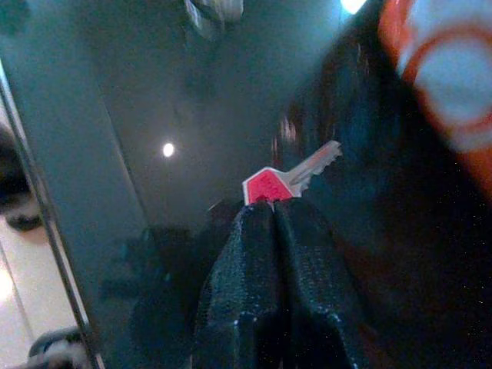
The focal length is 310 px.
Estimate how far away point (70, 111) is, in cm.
16.0
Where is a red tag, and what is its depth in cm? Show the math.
Location: (265, 186)
Opposite edges: (244, 187), (283, 183)
Apparent size = sqrt((283 - 244)^2 + (187 - 183)^2) = 39 px
Actual size ≈ 1.6 cm
Depth = focal length * actual size / apparent size = 310 * 1.6 / 39 = 12.7 cm
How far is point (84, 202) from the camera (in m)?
0.150
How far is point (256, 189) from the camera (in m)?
0.121
